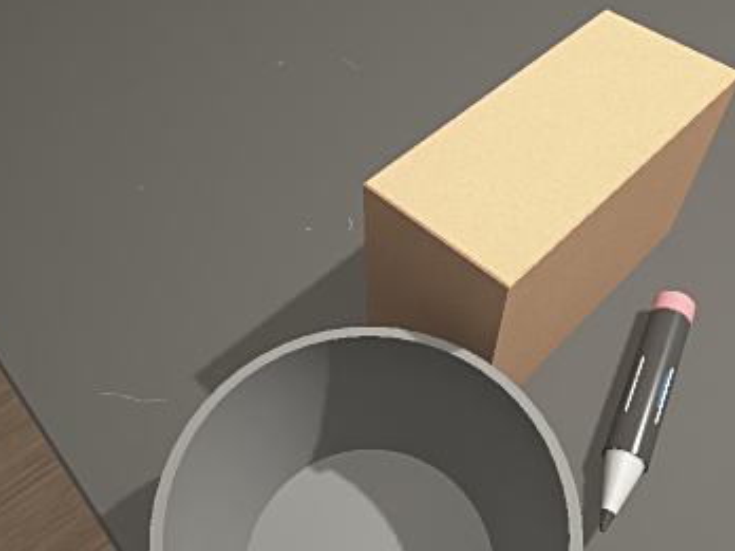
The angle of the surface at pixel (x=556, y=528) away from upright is 9°.
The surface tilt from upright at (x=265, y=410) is 12°.
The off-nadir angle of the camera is 37°.
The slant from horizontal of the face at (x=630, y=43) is 0°.
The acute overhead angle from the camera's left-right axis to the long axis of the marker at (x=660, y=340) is 62°.
